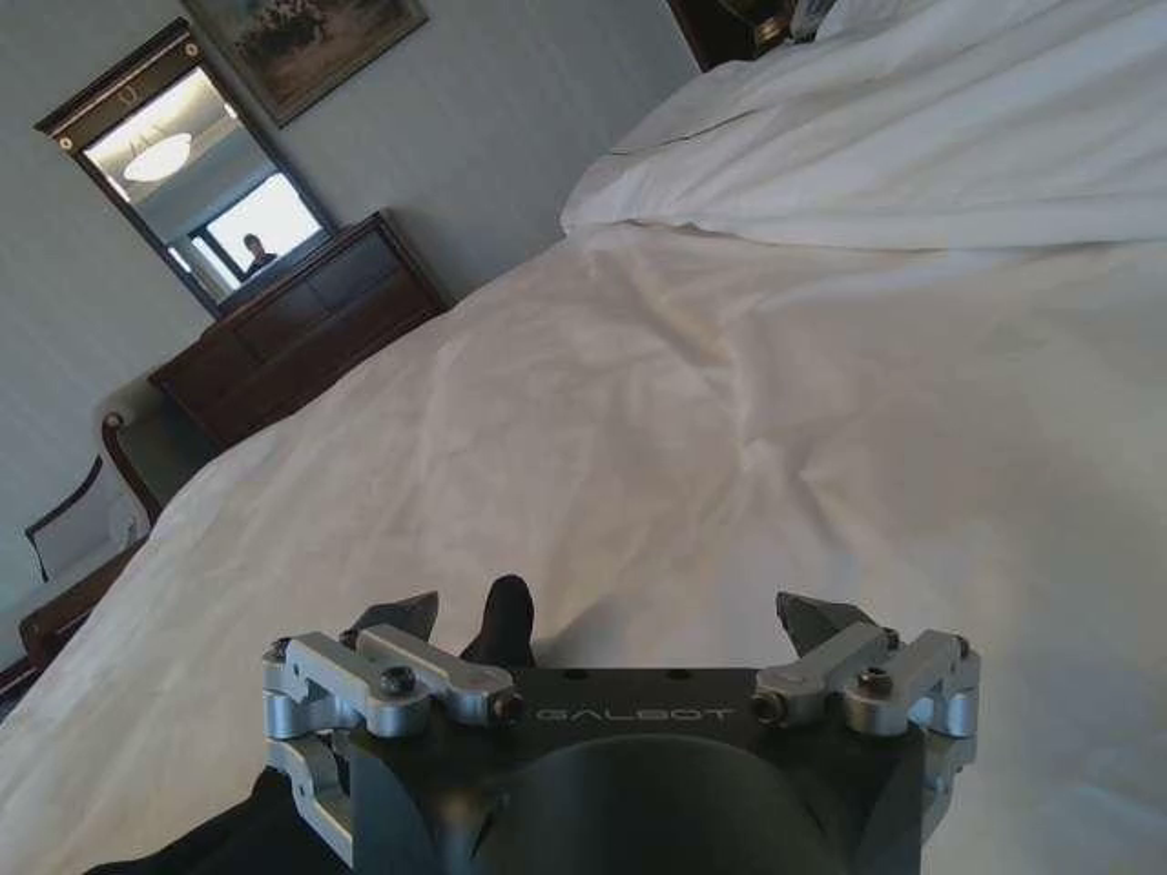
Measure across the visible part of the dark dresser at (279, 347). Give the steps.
True size ≈ 114.7 cm
Endpoints: (185, 411), (413, 257)
Apparent size = √((413 - 185)² + (411 - 257)²) = 275 px
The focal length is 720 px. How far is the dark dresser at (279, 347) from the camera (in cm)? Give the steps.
Distance from the camera = focal length × true size / apparent size = 720 × 114.7 / 275 = 300.3 cm
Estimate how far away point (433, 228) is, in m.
3.318
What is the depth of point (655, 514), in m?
0.422
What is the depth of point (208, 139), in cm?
303.0
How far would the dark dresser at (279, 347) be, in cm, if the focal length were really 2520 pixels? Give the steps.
Distance from the camera = focal length × true size / apparent size = 2520 × 114.7 / 275 = 1051.1 cm
